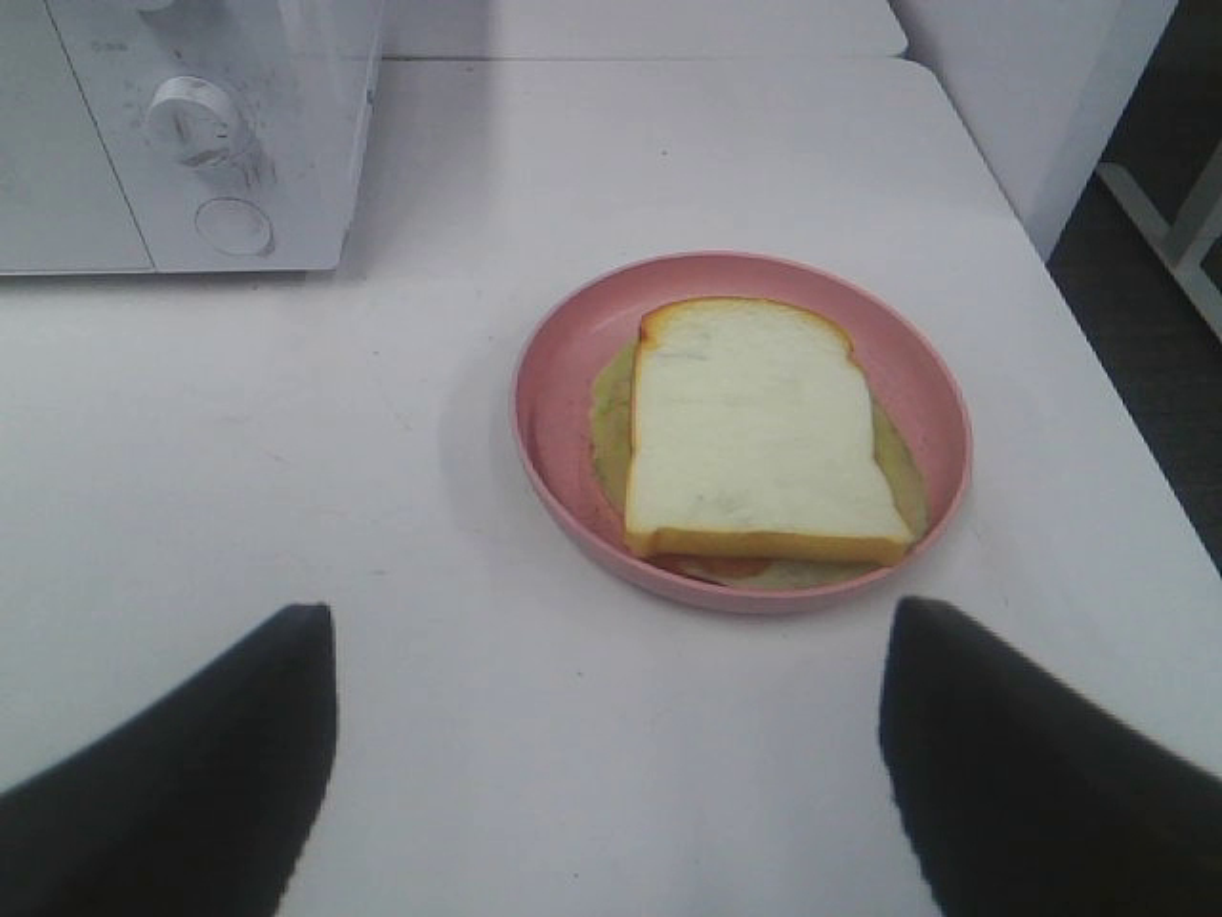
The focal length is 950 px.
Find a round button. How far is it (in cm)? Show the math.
Position in the image: (235, 228)
Endpoints: (197, 227), (272, 227)
Size in the image = 272 - 197 = 75 px
Physical size ~ 3.6 cm
Distance from the camera = focal length * physical size / size in the image = 950 * 3.6 / 75 = 45.6 cm
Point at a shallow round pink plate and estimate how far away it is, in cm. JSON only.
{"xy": [583, 333], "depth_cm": 48.5}
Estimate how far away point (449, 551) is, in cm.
41.6
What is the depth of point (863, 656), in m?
0.390
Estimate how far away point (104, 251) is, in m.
0.487
